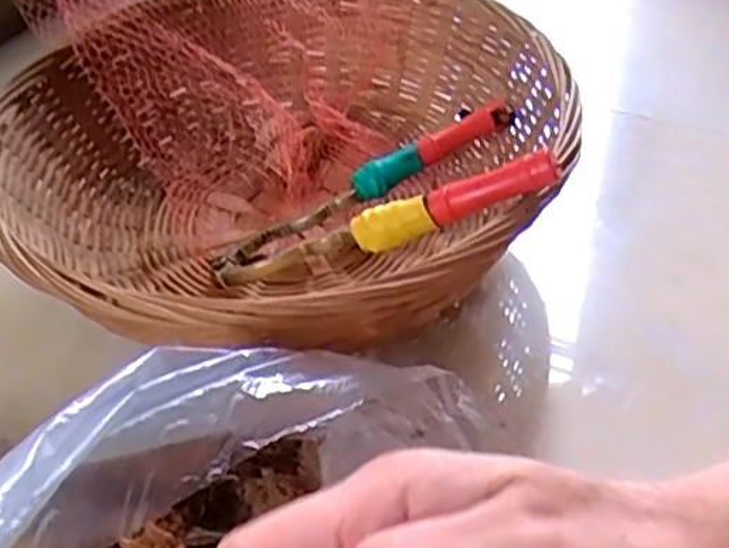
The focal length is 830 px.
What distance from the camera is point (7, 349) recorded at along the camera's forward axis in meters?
0.38

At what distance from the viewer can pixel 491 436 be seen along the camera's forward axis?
0.32m

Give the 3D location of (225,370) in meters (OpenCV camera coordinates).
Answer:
(-0.042, 0.029, 0.251)

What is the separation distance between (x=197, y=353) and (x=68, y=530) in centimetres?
8.3

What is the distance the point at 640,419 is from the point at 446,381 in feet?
0.28

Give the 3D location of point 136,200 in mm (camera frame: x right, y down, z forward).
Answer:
(-121, -39, 440)

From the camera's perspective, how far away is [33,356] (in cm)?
37.0

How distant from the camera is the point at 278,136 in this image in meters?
0.44

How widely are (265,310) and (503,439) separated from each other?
0.11 metres

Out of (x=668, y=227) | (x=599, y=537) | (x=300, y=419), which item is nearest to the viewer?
(x=599, y=537)

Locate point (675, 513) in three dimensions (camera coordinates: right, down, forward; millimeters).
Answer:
(72, 56, 191)

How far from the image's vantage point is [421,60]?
0.47 meters

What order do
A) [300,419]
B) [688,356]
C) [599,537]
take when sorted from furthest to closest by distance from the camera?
1. [688,356]
2. [300,419]
3. [599,537]

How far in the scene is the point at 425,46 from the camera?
466 mm

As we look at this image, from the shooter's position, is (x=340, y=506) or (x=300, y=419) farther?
(x=300, y=419)

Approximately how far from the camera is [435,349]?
35.7 centimetres

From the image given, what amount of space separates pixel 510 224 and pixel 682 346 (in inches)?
4.56

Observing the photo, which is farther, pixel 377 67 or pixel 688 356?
pixel 377 67

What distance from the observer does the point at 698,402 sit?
34.0 centimetres

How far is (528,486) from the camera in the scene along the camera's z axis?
0.18m

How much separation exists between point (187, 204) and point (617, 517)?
1.009 ft

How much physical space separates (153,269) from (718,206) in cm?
28.6

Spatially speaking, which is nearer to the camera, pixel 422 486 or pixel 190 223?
pixel 422 486
